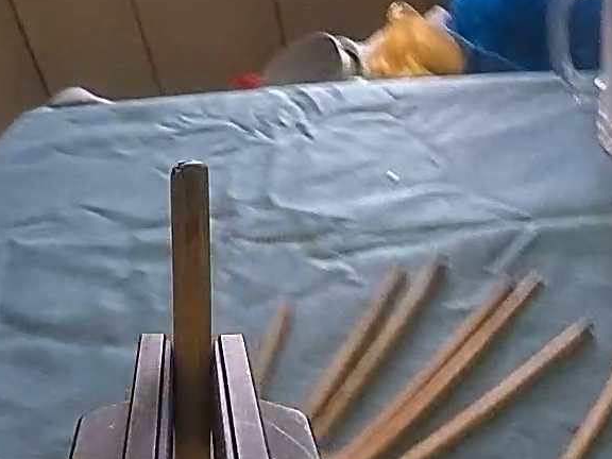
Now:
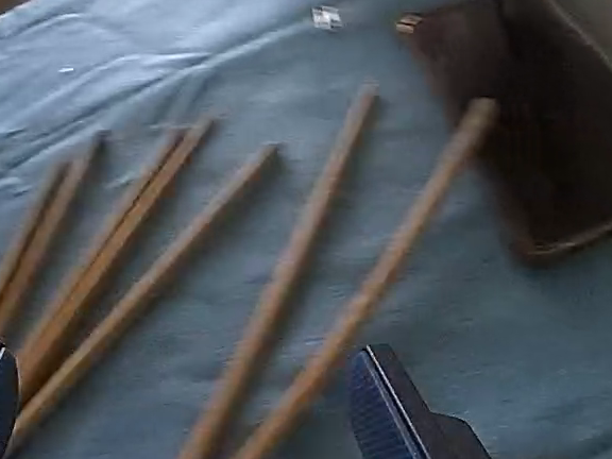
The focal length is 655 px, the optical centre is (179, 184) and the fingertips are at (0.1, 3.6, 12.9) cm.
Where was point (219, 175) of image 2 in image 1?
[540, 332]
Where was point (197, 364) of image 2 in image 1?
out of view
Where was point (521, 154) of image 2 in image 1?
out of view
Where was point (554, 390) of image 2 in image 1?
out of view
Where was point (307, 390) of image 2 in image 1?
out of view
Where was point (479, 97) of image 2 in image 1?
out of view
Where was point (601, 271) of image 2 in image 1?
out of view
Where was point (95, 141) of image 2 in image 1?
[434, 264]
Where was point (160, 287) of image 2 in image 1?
[492, 413]
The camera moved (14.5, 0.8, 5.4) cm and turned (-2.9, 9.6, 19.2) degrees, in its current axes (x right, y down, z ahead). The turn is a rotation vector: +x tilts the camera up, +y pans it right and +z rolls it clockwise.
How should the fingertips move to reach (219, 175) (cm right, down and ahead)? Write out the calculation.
In image 1: (540, 332)
Lens distortion: too large to triangulate
Depth ≈ 30.8 cm
Right of the camera = (x - centre x) · depth / focal length = (219 - 179) · 30.8 / 655 = 1.9 cm
Down from the camera = (y - centre y) · depth / focal length = (175 - 184) · 30.8 / 655 = -0.4 cm
From the fingertips = (right, down, depth) - fingertips = (1.9, -0.4, 30.8) - (0.1, 3.6, 12.9) = (1.8, -4.0, 17.9) cm
Is that point where the fingertips would close? no
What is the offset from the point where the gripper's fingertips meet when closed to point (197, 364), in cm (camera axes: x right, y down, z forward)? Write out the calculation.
In image 1: out of view, so can't triangulate
Depth ≈ 24.1 cm
Right of the camera ≈ 0.7 cm
Down from the camera ≈ 6.8 cm
From the fingertips = (right, down, depth) - fingertips = (0.7, 6.8, 24.1) - (0.1, 3.6, 12.9) = (0.6, 3.2, 11.2) cm
Is that point where the fingertips would close? no
